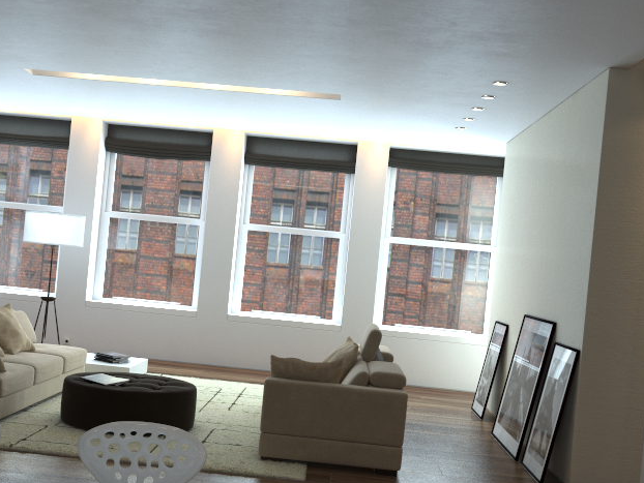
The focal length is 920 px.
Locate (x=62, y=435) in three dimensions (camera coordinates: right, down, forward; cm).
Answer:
(-187, 140, 650)

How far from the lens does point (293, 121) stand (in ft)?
34.1

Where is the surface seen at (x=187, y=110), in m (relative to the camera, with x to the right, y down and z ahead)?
(-1.50, -1.46, 10.23)

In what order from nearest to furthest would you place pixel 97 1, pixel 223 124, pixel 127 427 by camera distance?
pixel 127 427 < pixel 97 1 < pixel 223 124

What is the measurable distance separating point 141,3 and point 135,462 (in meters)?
3.77

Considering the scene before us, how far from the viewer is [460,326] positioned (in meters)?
11.9

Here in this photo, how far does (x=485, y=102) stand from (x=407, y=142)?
2.96 m

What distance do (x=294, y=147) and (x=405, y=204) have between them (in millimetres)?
1614

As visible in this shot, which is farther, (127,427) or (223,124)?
(223,124)

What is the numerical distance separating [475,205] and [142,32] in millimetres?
6260

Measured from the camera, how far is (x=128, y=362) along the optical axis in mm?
9683

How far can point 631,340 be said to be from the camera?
258 inches

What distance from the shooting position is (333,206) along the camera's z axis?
11990 millimetres

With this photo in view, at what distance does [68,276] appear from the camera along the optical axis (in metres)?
11.7

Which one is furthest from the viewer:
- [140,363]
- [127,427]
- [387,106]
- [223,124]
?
[223,124]

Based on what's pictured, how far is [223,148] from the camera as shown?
11670 mm

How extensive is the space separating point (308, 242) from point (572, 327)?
18.0 feet

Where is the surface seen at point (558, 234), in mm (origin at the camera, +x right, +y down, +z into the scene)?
(1935, -57, 7621)

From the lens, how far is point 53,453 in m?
5.98

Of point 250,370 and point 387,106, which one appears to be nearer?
point 387,106

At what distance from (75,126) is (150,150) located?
1.00 metres

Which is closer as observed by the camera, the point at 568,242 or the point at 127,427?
the point at 127,427

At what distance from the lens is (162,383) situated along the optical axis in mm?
7289
